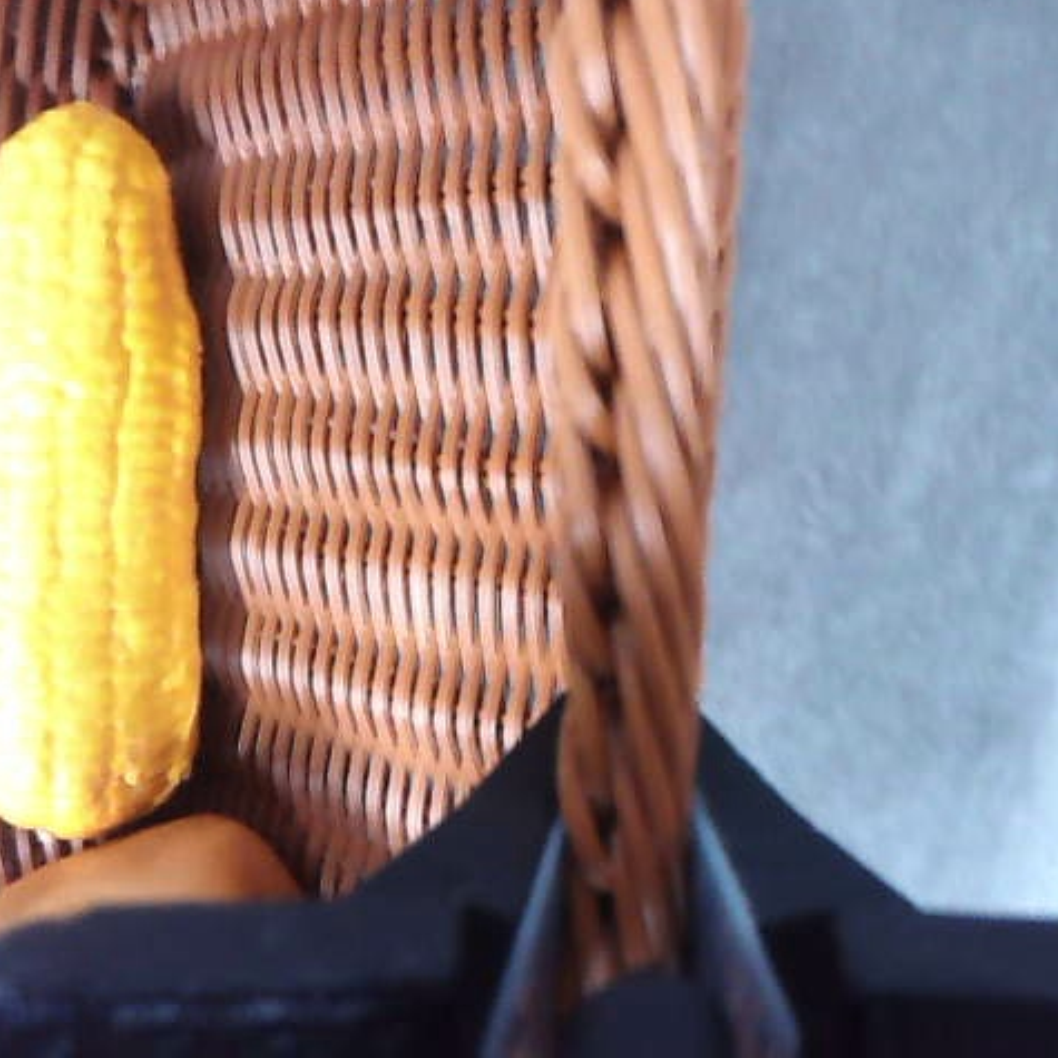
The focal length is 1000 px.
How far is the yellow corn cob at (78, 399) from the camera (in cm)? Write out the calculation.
Physical size ~ 14.3 cm
Edges: (59, 833), (92, 106)
Size in pixels = sqrt((92 - 59)**2 + (833 - 106)**2) = 728 px
Distance from the camera = focal length * physical size / size in pixels = 1000 * 14.3 / 728 = 19.6 cm
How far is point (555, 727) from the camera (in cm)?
11.4
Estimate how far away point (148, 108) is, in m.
0.22
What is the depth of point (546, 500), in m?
0.17
